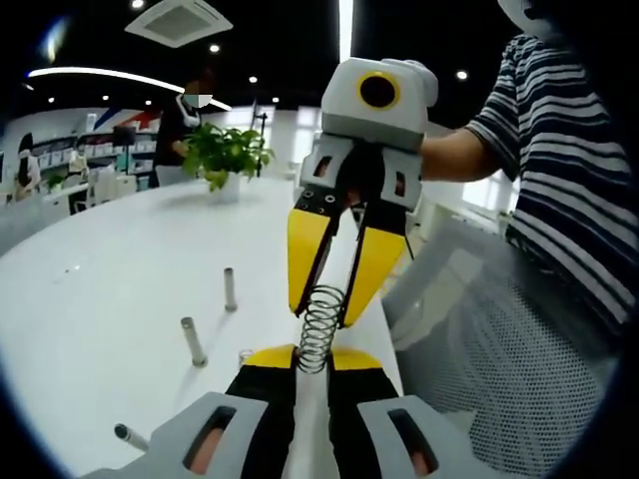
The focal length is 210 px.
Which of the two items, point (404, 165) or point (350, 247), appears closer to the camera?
point (404, 165)

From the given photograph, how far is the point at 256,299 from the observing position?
10.89 inches

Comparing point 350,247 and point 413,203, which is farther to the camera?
point 350,247

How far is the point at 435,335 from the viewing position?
8.83 inches

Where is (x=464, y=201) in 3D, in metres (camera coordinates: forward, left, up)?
(3.074, -2.651, 0.835)

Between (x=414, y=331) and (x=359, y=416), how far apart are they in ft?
0.85

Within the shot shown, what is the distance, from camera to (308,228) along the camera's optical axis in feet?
0.33

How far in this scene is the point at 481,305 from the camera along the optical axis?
184 millimetres

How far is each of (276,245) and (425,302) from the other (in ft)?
1.06

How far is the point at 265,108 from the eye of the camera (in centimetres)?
388.3

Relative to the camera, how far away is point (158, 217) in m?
0.54

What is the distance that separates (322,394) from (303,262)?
14.4 cm

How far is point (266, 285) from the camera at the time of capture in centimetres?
31.1

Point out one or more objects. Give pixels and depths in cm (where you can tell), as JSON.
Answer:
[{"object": "short grey metal pin", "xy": [230, 288], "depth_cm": 23.6}, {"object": "small bright steel coil spring", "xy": [319, 329]}]

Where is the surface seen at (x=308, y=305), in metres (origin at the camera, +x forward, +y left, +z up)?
(0.090, 0.004, -0.026)

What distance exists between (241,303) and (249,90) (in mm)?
5040

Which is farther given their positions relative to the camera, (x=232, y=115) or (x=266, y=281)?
(x=232, y=115)

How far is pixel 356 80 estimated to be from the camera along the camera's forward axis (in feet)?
0.34
